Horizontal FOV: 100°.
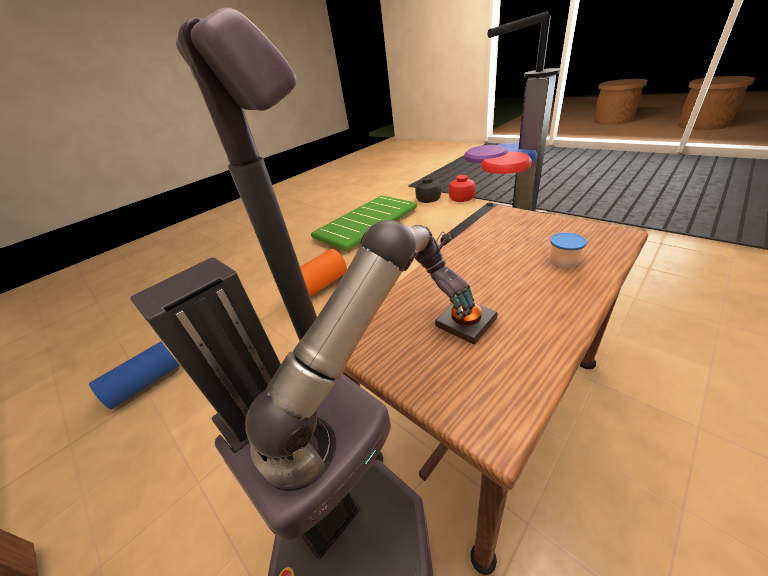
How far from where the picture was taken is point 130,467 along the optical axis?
1621mm

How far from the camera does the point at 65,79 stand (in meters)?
4.42

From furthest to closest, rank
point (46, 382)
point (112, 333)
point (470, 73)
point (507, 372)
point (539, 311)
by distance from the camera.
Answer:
point (470, 73), point (112, 333), point (46, 382), point (539, 311), point (507, 372)

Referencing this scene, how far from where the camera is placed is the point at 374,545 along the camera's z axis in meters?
1.02

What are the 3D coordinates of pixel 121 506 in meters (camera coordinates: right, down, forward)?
(-1.196, 0.995, 1.475)

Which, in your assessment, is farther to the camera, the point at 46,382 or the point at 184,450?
the point at 46,382

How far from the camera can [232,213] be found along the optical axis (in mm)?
4340

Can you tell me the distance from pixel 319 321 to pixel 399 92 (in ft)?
21.37

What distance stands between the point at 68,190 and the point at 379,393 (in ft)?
20.73

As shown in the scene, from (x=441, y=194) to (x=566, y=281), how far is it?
299.1 cm

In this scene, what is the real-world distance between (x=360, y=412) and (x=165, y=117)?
662.1 cm

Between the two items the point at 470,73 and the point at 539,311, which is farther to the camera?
the point at 470,73

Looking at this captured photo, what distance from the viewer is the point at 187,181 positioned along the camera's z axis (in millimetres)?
5863

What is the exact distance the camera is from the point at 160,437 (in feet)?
5.70

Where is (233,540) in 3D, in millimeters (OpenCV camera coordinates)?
(-608, 1020, 1308)

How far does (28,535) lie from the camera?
1429mm

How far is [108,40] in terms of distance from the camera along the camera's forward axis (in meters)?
4.59

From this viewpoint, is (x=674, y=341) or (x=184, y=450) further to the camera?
(x=674, y=341)

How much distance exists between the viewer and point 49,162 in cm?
455.6

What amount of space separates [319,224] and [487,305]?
2922mm

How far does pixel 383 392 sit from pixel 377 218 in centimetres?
270.9

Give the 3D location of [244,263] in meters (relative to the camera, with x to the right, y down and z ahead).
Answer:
(-1.366, -0.240, 3.172)

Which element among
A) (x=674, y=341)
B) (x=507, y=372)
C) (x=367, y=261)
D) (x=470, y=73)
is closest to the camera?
(x=367, y=261)
